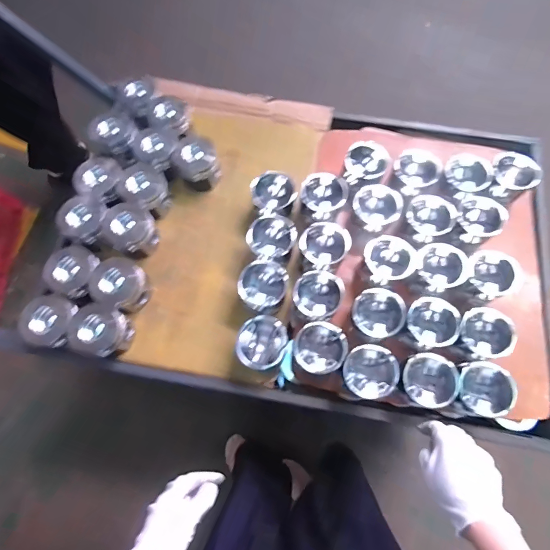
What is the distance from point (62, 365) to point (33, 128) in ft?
3.01

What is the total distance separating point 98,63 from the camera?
5.339 feet

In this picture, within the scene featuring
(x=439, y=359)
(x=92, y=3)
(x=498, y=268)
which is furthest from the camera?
(x=92, y=3)

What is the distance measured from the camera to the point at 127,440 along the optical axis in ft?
4.95

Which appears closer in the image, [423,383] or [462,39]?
[423,383]

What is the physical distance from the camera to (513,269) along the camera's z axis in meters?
0.70

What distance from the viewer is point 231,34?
198.4 centimetres

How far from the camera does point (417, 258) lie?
70.0 centimetres

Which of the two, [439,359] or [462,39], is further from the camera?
[462,39]

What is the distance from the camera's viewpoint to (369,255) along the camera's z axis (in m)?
0.71

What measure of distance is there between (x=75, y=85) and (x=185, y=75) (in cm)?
72.7

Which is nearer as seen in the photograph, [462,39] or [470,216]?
[470,216]

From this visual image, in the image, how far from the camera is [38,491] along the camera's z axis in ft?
4.44

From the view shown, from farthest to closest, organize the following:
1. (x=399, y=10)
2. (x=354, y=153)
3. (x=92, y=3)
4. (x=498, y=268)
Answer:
(x=399, y=10), (x=92, y=3), (x=354, y=153), (x=498, y=268)

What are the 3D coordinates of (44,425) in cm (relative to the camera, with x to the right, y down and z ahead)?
(-92.0, 60.1, 140.9)

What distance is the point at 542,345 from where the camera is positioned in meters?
0.72

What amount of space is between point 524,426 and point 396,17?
2370mm

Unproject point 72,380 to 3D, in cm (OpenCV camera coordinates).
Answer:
(-84.4, 44.0, 147.5)

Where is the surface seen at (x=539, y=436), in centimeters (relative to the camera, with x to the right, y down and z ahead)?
(50.8, 31.0, 67.8)

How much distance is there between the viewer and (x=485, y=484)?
416mm

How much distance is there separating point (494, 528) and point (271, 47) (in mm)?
2391

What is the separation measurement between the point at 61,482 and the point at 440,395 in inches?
58.64

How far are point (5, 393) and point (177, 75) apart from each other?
1.77 m
